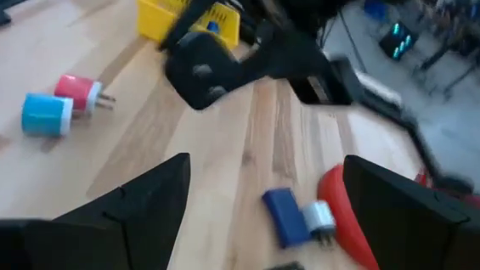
Would a 0.091 m advance of the TCP along its approach vector fall short of the blue block at (x=279, y=199)?
Yes.
hmm, the blue block at (x=279, y=199)... left of my hand or right?
Right.
Self-check: in my camera frame, up or down to aim at the blue block at (x=279, y=199)?
Down.
